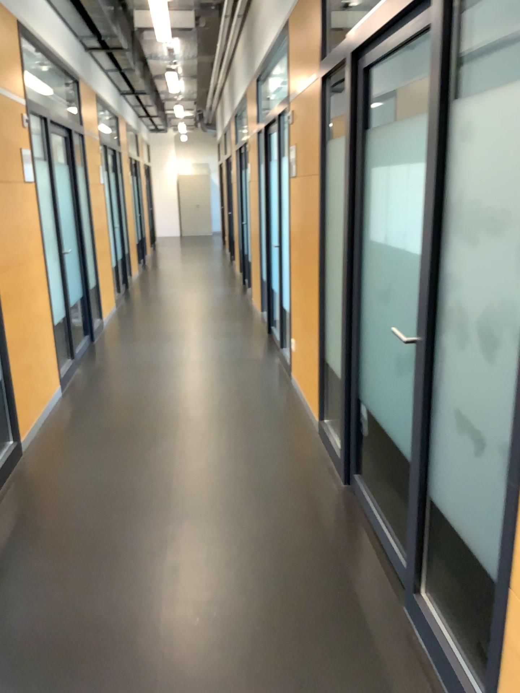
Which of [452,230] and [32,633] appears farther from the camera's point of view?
[32,633]

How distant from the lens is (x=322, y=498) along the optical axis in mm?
2904

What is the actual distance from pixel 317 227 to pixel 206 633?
2.39m

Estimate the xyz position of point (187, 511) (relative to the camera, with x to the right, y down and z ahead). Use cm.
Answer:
(-35, 83, 280)

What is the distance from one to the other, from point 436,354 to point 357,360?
105 cm

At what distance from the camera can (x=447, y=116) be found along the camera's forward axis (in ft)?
5.44

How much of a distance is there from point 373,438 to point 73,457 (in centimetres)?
172

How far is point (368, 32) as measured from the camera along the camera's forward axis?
2217 mm

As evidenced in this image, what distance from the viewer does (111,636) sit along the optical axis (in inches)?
80.2

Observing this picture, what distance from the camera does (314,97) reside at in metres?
3.35

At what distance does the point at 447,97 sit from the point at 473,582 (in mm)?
1677

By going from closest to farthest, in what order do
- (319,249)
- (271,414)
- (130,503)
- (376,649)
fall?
(376,649)
(130,503)
(319,249)
(271,414)

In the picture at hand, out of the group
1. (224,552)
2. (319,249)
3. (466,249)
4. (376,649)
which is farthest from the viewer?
(319,249)

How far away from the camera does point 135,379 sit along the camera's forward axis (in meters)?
4.67

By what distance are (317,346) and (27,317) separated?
1814mm

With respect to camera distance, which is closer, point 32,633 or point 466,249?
point 466,249

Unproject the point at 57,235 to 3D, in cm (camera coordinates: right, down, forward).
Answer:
(-166, -85, 477)

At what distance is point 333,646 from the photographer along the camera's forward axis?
1.98m

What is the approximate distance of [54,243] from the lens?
15.5 ft

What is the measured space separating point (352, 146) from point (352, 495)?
1669mm

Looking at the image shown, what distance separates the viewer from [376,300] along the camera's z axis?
258 centimetres

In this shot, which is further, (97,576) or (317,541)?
(317,541)

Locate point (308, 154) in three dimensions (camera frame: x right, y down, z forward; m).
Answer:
(0.30, -1.12, 3.53)
